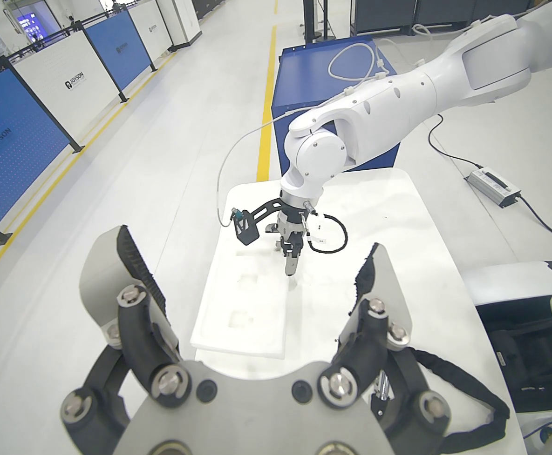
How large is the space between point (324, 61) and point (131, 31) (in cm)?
487.5

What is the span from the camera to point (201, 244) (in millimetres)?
1449

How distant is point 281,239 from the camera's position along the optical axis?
1.546 feet

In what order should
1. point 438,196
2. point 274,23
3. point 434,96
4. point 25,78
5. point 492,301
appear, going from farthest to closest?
point 274,23 → point 25,78 → point 438,196 → point 492,301 → point 434,96

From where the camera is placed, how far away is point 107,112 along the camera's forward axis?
10.866ft

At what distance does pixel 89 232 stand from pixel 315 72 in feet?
6.49

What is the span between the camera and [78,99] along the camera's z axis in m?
2.77

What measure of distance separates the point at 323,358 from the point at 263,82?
10.901 feet

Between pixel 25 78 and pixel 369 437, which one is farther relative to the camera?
pixel 25 78

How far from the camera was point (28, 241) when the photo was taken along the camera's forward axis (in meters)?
1.74

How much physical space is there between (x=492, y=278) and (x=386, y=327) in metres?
0.98

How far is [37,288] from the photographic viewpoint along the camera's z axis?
1.40m

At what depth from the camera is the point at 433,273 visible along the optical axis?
1.713ft

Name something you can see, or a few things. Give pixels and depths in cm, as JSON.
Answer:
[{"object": "grey power brick", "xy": [494, 186], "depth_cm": 133.7}, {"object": "foam tray", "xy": [248, 305], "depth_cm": 50.1}]

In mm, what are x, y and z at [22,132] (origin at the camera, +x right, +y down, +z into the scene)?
(-2842, -1082, 2116)

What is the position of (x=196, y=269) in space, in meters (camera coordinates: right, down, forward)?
(-0.489, 0.259, 1.331)

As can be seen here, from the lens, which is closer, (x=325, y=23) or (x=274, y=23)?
(x=325, y=23)

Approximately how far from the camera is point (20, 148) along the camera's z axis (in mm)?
2112
